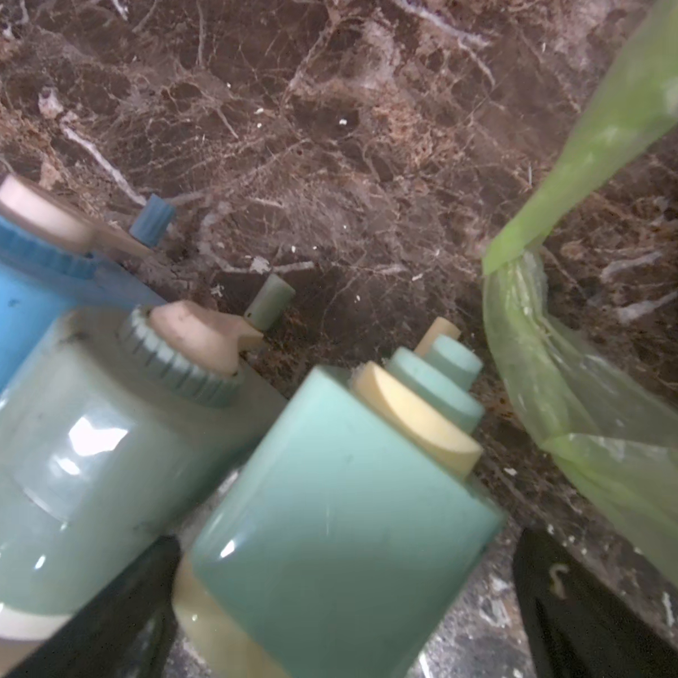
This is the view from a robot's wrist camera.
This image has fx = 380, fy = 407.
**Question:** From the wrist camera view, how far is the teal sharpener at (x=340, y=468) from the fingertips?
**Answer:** 3.0 cm

